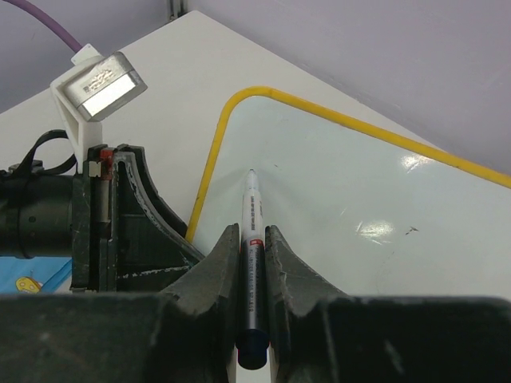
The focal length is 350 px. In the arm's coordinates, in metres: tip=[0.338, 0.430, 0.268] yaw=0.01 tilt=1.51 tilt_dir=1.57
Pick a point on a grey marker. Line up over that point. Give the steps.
Grey marker: at (253, 239)
Going straight down, the gripper lands at: (253, 231)
Gap right in the picture ≈ -0.001 m
Gap up in the picture ≈ -0.009 m
Picture right, in the arm's axes = (cos(yaw), sin(yaw)) = (cos(0.01), sin(0.01)) = (1.000, 0.010)
Picture up, in the arm's axes = (-sin(yaw), cos(yaw)) = (-0.010, 1.000)
Move = gap right × picture right + gap up × picture up = -0.001 × (1.000, 0.010) + (-0.009) × (-0.010, 1.000) = (-0.001, -0.009) m
Target = tip + move = (0.338, 0.430) + (-0.001, -0.009) = (0.337, 0.421) m
Length of the move = √((-0.001)² + (-0.009)²) = 0.009 m
Lined up already (within 0.02 m)? 0.009 < 0.02, so yes
